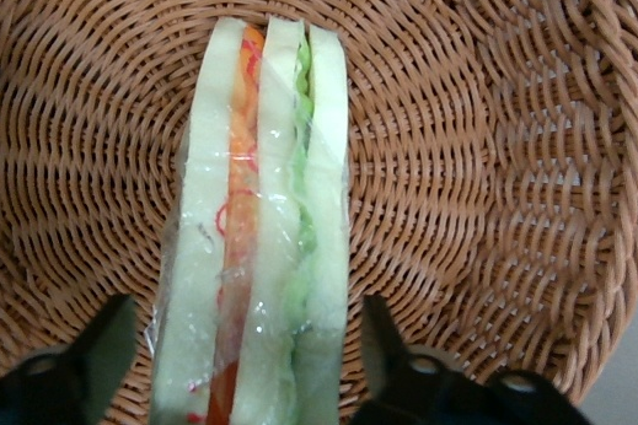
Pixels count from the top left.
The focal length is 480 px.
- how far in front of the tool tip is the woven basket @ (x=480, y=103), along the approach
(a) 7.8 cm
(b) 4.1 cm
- (b) 4.1 cm
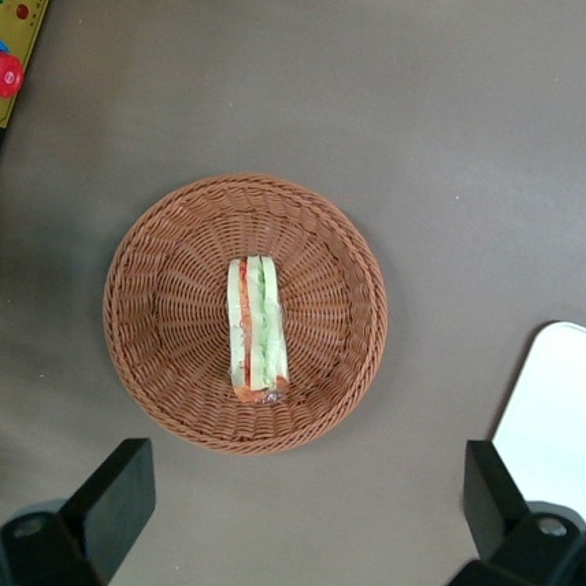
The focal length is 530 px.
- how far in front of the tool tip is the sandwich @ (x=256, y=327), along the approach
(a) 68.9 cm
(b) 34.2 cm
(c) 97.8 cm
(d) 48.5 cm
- (b) 34.2 cm
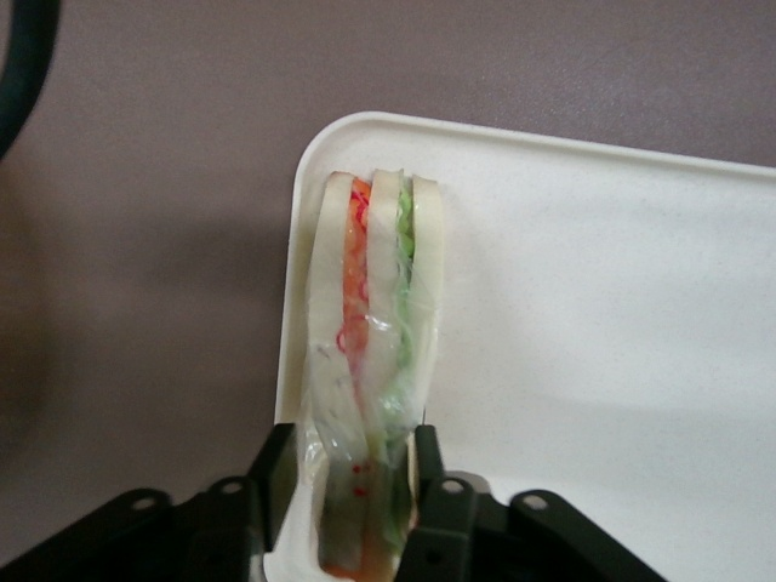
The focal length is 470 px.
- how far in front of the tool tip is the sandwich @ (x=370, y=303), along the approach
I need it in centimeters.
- 0.6 cm
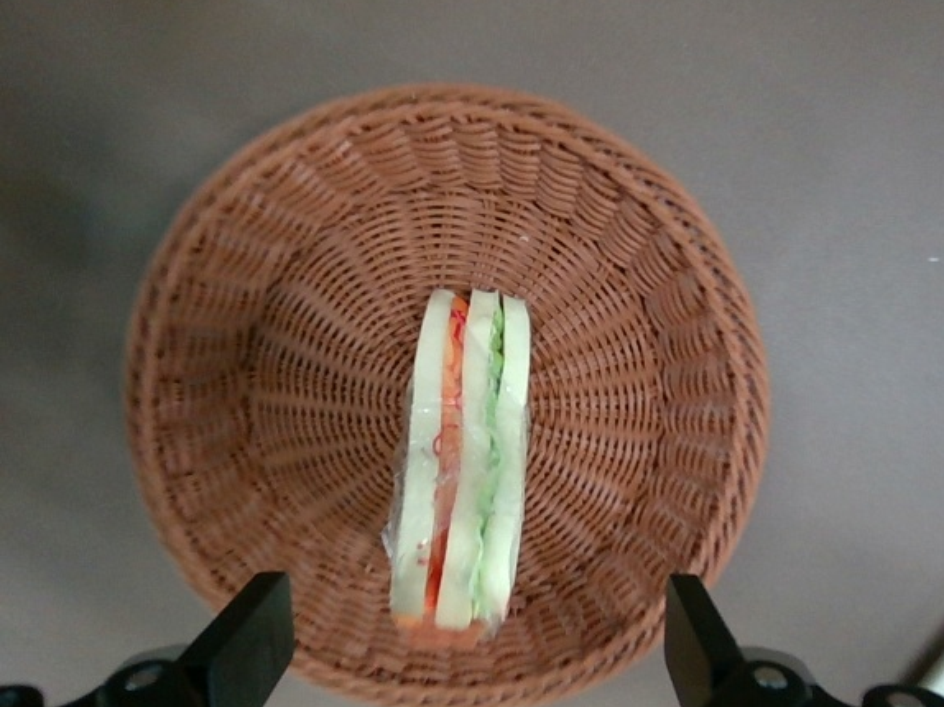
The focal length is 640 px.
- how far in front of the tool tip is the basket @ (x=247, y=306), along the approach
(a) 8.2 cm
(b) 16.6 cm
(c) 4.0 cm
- (b) 16.6 cm
